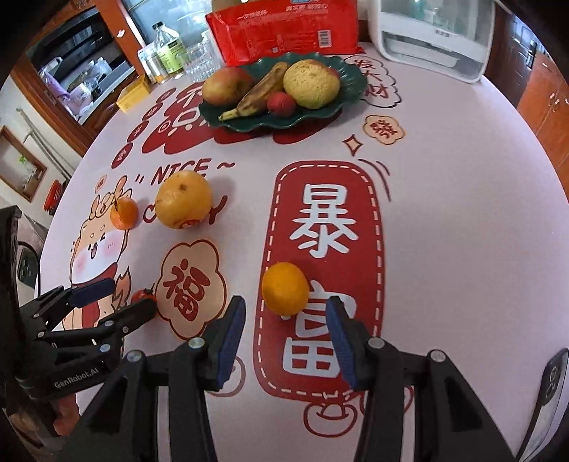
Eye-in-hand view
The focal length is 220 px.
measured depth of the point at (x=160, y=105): 35 cm
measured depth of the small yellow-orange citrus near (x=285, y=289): 14 cm
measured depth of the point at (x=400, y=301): 14 cm
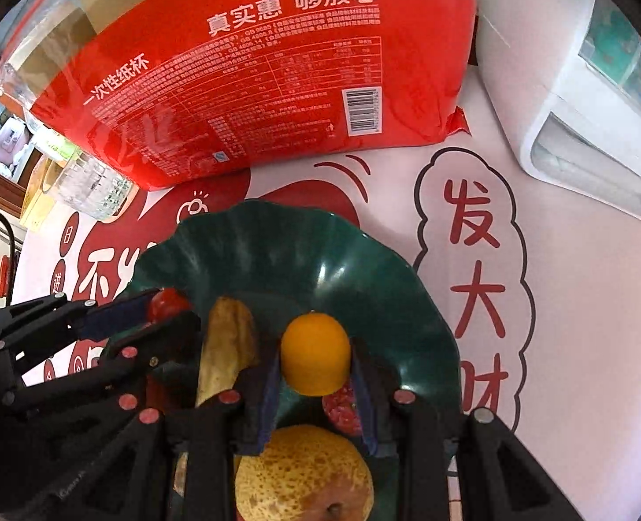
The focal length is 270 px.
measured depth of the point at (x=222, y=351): 12 cm
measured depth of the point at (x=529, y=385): 12 cm
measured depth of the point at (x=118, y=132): 12 cm
